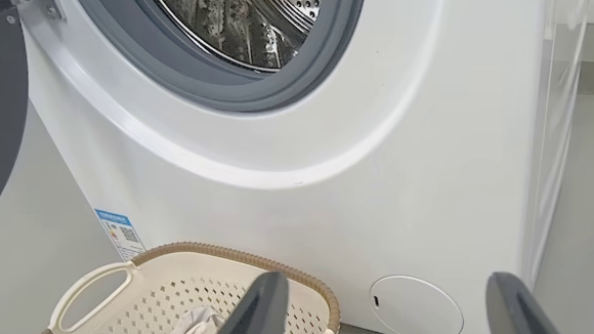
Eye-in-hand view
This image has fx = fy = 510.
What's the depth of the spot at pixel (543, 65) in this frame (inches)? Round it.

I'd say 13 in.

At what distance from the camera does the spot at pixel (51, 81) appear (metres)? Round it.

About 0.60 m.

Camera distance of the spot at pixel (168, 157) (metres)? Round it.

Estimated at 0.58 m.

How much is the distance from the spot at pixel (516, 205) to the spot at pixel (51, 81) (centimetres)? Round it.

My estimate is 51 cm.

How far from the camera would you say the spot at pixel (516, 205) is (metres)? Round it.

Estimated at 0.38 m.

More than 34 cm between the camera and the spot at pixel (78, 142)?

yes

